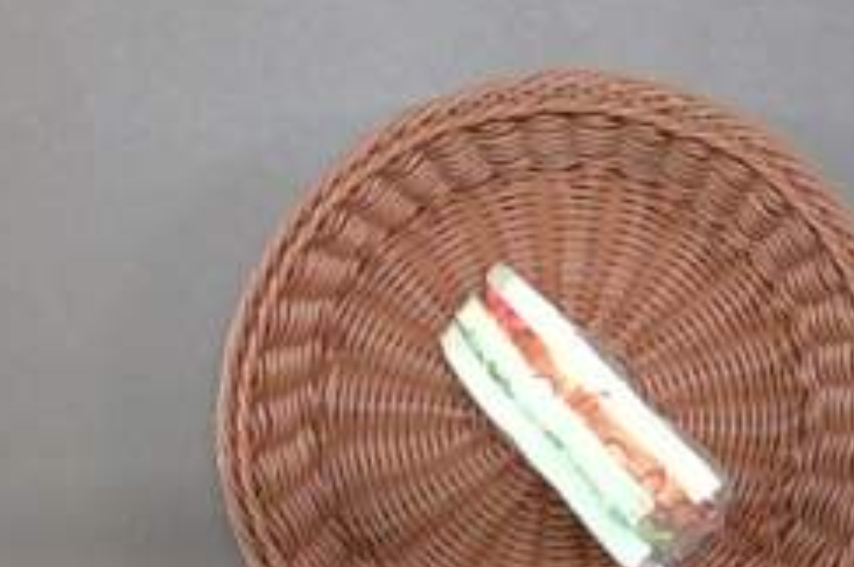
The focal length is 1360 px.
Input: Can I get the width of the sandwich?
Output: 5.2 cm
Input: Which is the closer of the two, the sandwich or the round reddish-brown wicker basket?
Output: the sandwich
